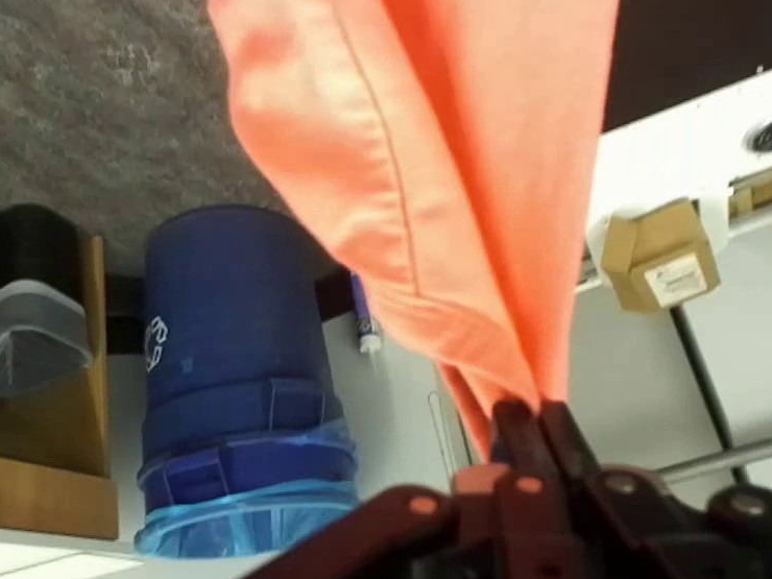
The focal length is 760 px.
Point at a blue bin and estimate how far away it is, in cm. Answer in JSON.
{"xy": [247, 472], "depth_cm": 184.7}
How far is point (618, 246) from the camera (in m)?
1.63
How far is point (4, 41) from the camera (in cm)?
151.1
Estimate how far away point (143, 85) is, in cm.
166.7
